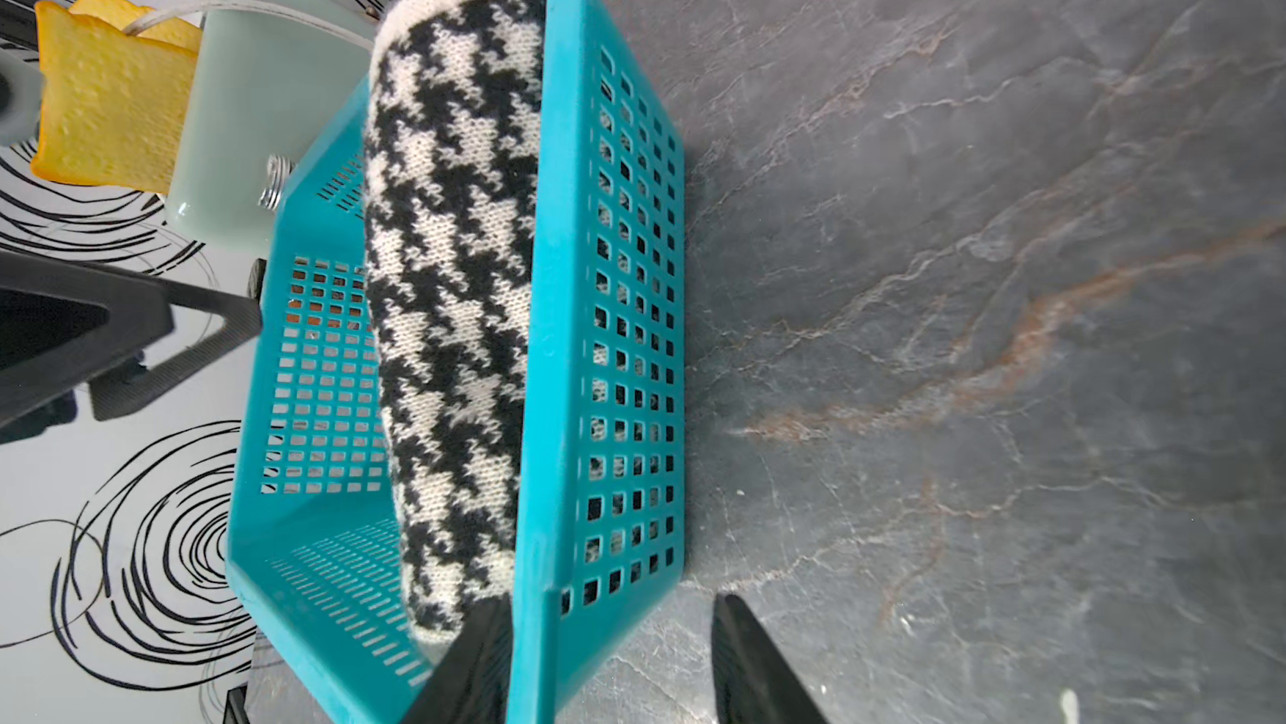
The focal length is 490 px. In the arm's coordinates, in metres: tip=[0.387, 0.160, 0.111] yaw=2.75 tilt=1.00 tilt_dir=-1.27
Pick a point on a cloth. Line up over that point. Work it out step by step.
Cloth: at (457, 56)
Spot straight below the gripper: (832, 556)
Offset right in the image ≈ -0.080 m
Offset up in the image ≈ 0.167 m
Image right, in the arm's axes = (cos(yaw), sin(yaw)) = (cos(2.75), sin(2.75)) = (-0.924, 0.382)
Image up, in the arm's axes = (-sin(yaw), cos(yaw)) = (-0.382, -0.924)
Move = offset right · image right + offset up · image up = -0.080 · (-0.924, 0.382) + 0.167 · (-0.382, -0.924) = (0.010, -0.185) m
New position = tip + move = (0.387, 0.160) + (0.010, -0.185) = (0.397, -0.025) m
Length of the move = √(0.010² + (-0.185)²) = 0.185 m
Lined up to begin with (within 0.02 m)? 0.185 ≥ 0.02, so no
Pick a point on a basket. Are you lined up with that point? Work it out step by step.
Basket: at (314, 554)
Spot straight below the gripper: (832, 556)
Offset right in the image ≈ -0.256 m
Offset up in the image ≈ -0.019 m
Image right, in the arm's axes = (cos(yaw), sin(yaw)) = (cos(2.75), sin(2.75)) = (-0.924, 0.382)
Image up, in the arm's axes = (-sin(yaw), cos(yaw)) = (-0.382, -0.924)
Move = offset right · image right + offset up · image up = -0.256 · (-0.924, 0.382) + (-0.019) · (-0.382, -0.924) = (0.244, -0.080) m
New position = tip + move = (0.387, 0.160) + (0.244, -0.080) = (0.631, 0.080) m
Length of the move = √(0.244² + (-0.080)²) = 0.257 m
Lined up (within 0.02 m)? 0.257 ≥ 0.02, so no
